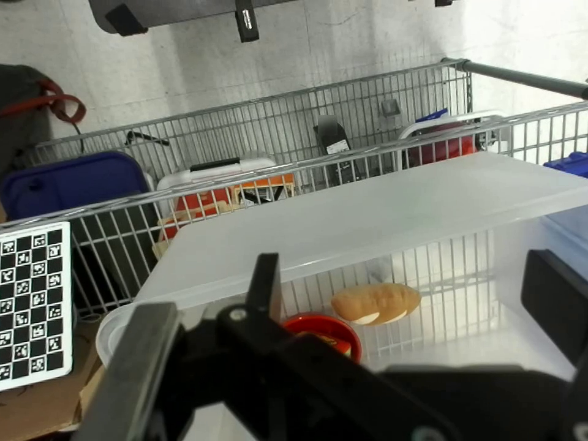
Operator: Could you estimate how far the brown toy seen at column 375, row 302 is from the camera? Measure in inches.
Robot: I'd estimate 27.6 in.
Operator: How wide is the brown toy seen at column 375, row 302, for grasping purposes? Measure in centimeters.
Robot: Just about 6.5 cm.
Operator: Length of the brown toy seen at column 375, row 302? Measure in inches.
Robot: That's around 5.5 in.
